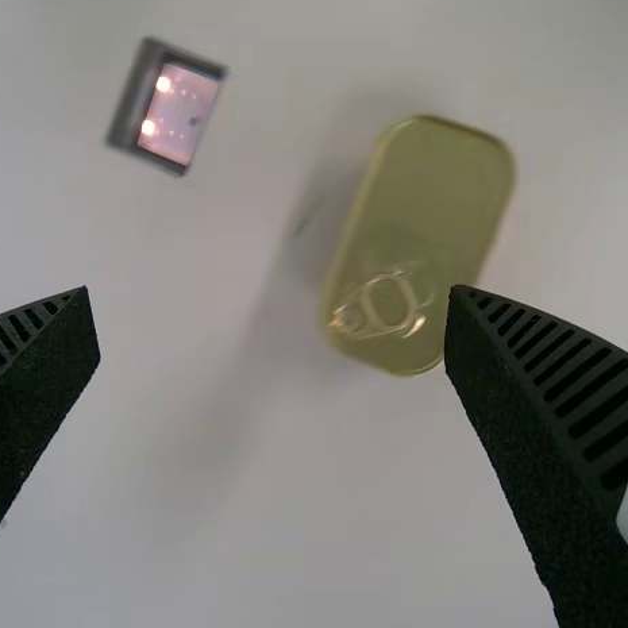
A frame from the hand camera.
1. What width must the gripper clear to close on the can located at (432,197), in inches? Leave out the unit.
2.2
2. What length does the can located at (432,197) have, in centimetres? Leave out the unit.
10.0
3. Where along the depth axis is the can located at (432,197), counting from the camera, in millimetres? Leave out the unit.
206
